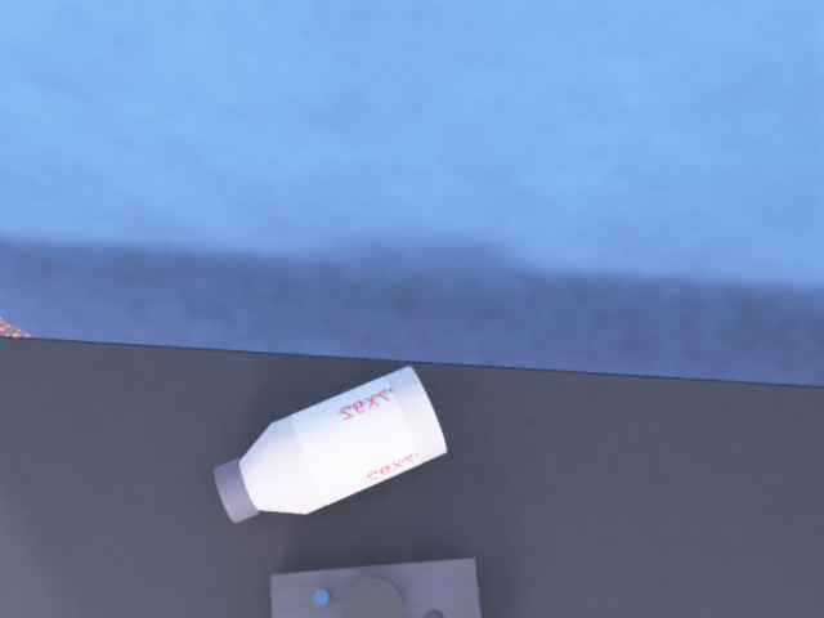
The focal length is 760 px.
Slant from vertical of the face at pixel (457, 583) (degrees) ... 90
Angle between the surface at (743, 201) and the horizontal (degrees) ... 90
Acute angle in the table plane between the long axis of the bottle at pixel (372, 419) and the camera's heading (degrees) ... 65
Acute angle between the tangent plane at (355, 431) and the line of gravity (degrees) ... 88
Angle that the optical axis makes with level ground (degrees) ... 71
